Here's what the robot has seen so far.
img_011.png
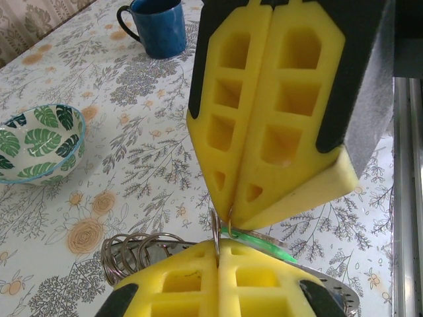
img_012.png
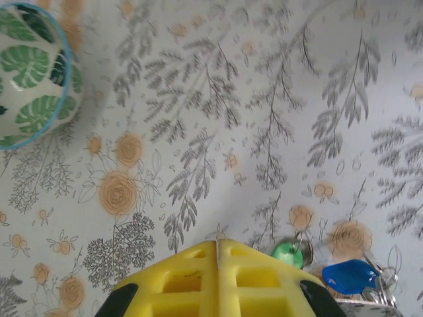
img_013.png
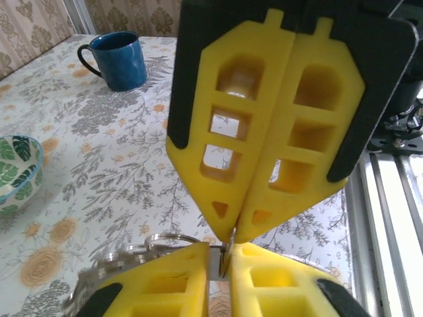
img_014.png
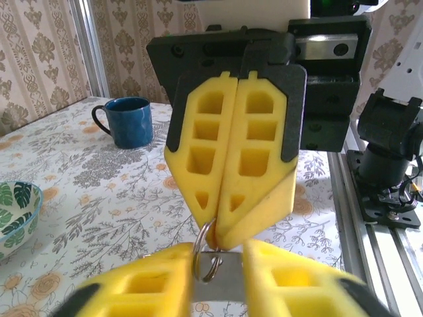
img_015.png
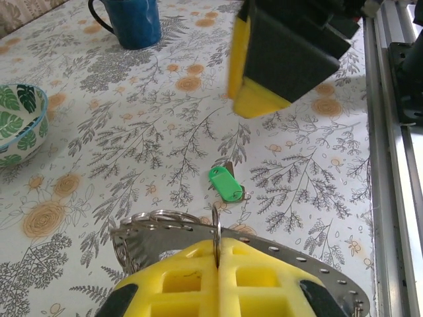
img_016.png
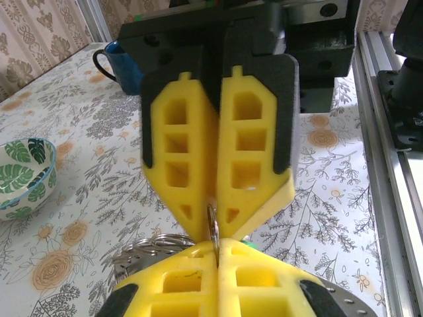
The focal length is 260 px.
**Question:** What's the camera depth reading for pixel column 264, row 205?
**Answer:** 8.9 cm

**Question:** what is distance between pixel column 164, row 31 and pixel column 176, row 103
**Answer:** 3.1 cm

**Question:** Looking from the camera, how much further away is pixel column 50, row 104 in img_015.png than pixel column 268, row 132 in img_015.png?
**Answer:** 5.9 cm

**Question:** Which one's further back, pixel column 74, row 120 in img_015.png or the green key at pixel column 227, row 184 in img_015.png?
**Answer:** Pixel column 74, row 120 in img_015.png

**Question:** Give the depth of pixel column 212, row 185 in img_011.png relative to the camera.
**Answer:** 8.1 cm

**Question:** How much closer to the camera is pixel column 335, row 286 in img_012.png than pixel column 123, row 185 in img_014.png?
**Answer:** 25.5 cm

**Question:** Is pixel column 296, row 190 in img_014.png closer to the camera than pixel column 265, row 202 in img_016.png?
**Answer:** No

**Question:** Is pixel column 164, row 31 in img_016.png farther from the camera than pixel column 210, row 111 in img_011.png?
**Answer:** Yes

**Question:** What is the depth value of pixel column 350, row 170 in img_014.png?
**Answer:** 45.4 cm

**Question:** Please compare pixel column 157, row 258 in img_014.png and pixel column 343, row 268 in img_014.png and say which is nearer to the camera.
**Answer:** Pixel column 157, row 258 in img_014.png

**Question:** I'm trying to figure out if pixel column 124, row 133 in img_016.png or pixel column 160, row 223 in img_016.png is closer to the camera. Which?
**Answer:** Pixel column 160, row 223 in img_016.png

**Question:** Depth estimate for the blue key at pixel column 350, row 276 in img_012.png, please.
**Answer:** 17.1 cm

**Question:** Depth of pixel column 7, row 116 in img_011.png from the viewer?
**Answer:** 42.0 cm

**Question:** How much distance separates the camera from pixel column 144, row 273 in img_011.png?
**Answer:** 7.0 cm

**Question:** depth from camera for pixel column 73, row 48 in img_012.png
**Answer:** 26.3 cm

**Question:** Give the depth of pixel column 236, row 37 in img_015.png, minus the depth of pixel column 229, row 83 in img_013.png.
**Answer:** 12.9 cm

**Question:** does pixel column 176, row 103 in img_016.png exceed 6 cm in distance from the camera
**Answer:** Yes

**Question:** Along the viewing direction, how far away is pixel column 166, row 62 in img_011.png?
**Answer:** 47.6 cm

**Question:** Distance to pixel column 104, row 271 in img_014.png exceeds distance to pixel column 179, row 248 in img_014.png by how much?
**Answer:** 20.7 cm

